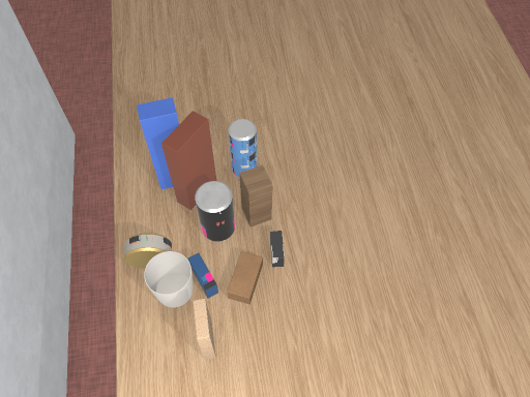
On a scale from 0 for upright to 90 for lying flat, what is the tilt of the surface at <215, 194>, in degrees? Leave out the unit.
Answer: 90
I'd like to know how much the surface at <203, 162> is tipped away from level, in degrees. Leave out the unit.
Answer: 90
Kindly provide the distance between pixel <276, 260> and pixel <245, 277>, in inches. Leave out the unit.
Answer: 2.6
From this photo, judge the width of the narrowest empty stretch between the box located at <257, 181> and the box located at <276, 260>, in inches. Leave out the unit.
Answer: 1.6
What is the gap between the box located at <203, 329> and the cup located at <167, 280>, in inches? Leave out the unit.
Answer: 1.7
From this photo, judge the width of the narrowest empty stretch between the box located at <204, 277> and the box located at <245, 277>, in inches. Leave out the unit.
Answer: 0.8
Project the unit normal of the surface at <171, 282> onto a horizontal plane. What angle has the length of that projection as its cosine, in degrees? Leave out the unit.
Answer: 90
